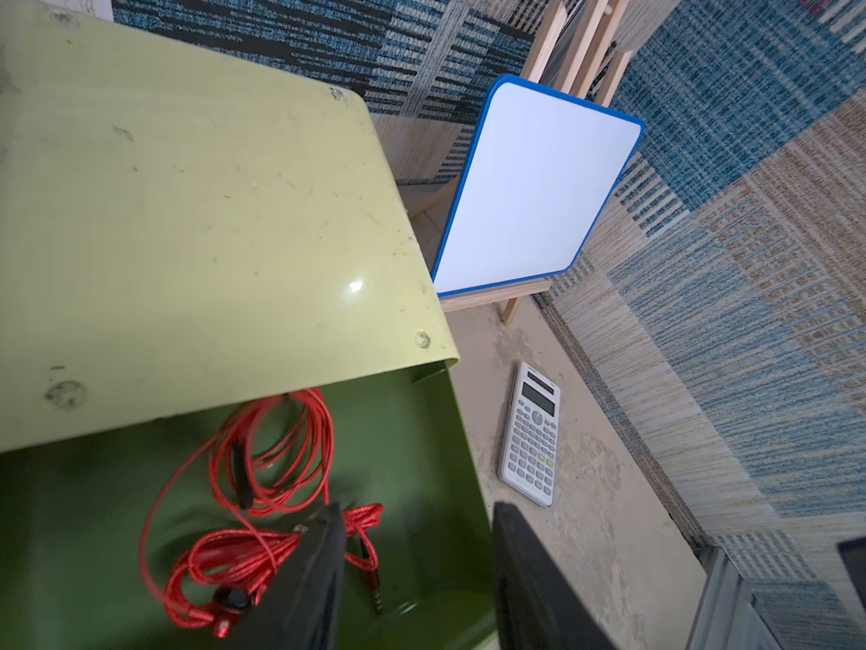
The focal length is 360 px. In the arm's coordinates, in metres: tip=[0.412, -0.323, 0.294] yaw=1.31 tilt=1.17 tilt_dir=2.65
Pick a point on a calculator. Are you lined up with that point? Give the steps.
Calculator: pixel (531, 435)
Spot straight below the gripper: (366, 543)
Gap right in the image ≈ 0.295 m
Gap up in the image ≈ 0.151 m
Image right, in the arm's axes = (cos(yaw), sin(yaw)) = (cos(1.31), sin(1.31)) = (0.258, 0.966)
Image up, in the arm's axes = (-sin(yaw), cos(yaw)) = (-0.966, 0.258)
Move = gap right × image right + gap up × image up = 0.295 × (0.258, 0.966) + 0.151 × (-0.966, 0.258) = (-0.070, 0.324) m
Goal = tip + move = (0.412, -0.323) + (-0.070, 0.324) = (0.342, 0.001) m
Length of the move = √((-0.070)² + 0.324²) = 0.331 m
Lined up (within 0.02 m)? 0.331 ≥ 0.02, so no
